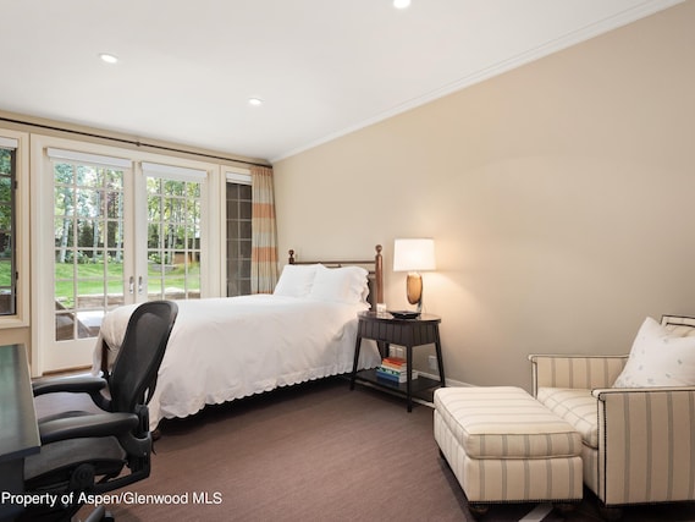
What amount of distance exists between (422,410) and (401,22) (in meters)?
2.66

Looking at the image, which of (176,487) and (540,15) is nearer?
(176,487)

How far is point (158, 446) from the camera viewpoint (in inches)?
95.9

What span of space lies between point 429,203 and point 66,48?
2.91 meters

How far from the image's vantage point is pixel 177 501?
6.17ft

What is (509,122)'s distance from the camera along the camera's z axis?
299 cm

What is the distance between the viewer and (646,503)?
1.68m

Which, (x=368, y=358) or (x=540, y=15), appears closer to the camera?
(x=540, y=15)

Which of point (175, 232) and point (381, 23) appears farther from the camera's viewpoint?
point (175, 232)

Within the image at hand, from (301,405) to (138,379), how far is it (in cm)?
189

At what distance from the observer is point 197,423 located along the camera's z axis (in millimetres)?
2793

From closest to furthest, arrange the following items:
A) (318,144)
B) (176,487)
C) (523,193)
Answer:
(176,487), (523,193), (318,144)

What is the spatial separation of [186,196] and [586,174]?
14.2 ft

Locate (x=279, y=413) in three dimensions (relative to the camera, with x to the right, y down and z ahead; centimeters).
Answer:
(-51, 113, 296)

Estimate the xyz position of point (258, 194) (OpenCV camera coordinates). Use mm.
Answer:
(-1217, -899, 5448)

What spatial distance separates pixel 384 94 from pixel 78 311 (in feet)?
12.5

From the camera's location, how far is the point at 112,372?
1.67 m

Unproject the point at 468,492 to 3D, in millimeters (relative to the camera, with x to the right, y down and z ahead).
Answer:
(520, 994, 1733)

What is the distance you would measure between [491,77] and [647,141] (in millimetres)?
1210

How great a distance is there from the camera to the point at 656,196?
2325 millimetres

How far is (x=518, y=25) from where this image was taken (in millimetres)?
2506

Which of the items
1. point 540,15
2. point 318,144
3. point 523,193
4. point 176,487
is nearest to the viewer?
point 176,487

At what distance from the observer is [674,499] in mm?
1679
